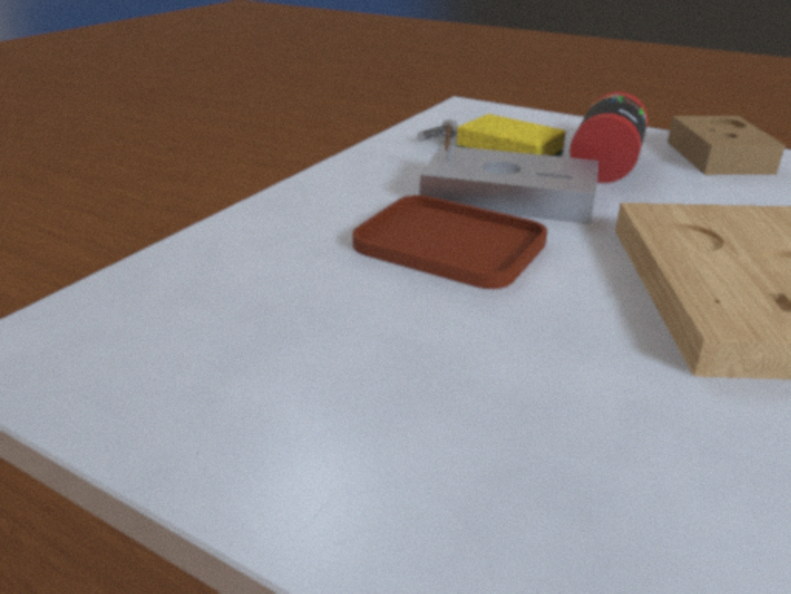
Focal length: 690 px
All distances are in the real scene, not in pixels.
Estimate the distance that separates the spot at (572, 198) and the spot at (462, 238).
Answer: 10.7 cm
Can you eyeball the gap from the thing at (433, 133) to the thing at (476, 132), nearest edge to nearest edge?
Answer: 2.3 cm
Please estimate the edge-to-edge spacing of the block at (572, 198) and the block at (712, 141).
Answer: 13.0 cm
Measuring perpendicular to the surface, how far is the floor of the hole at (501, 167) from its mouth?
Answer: 0.5 cm
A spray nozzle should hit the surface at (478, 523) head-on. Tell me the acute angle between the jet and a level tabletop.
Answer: 90 degrees
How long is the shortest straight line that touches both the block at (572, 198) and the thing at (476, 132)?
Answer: 3.5 cm
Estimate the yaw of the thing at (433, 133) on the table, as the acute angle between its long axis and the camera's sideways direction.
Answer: 43 degrees
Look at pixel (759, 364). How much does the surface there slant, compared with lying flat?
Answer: 90 degrees
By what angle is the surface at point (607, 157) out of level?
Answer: 90 degrees
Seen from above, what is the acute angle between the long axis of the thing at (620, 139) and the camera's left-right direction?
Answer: 68 degrees
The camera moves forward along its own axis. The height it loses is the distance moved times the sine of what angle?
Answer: 31 degrees
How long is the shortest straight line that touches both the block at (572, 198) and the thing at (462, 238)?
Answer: 0.6 cm
